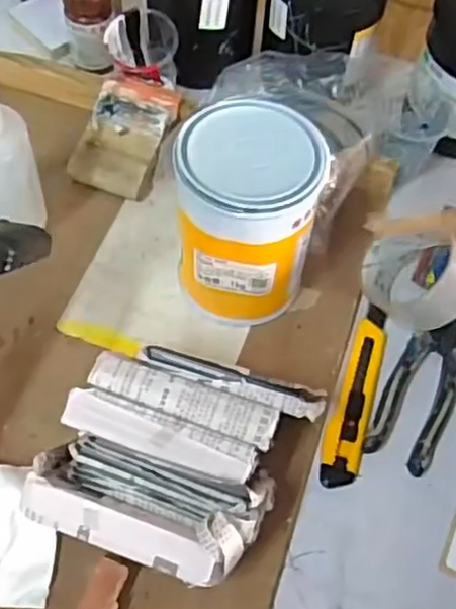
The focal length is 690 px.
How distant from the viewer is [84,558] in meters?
0.46

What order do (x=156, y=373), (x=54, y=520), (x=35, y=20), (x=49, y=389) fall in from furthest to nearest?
1. (x=35, y=20)
2. (x=49, y=389)
3. (x=156, y=373)
4. (x=54, y=520)

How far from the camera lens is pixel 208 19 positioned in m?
0.66

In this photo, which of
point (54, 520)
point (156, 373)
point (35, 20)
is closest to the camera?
point (54, 520)

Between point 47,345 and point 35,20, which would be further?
point 35,20

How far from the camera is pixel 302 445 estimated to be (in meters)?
0.53

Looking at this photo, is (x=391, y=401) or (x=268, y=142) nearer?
(x=268, y=142)

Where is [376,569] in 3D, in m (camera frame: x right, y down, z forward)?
(0.109, 0.194, 0.491)

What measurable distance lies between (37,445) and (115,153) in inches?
10.73

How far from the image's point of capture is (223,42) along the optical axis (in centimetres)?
69.5

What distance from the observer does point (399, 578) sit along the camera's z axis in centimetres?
48.7

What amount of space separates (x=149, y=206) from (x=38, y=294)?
13.3 cm

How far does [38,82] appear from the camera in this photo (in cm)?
69.5

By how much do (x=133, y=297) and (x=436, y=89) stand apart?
332 mm

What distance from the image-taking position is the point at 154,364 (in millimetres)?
473

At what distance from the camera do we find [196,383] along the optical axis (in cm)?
46.9

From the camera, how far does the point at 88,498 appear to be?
0.43 meters

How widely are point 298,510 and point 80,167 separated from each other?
355 millimetres

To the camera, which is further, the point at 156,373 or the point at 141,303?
the point at 141,303

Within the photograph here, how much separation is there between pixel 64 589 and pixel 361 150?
0.43 m

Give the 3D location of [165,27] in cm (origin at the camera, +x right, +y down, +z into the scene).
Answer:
(-5.8, -25.3, 66.9)

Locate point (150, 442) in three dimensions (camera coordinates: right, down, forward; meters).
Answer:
(-0.051, 0.091, 0.449)

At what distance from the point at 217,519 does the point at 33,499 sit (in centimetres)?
11.7
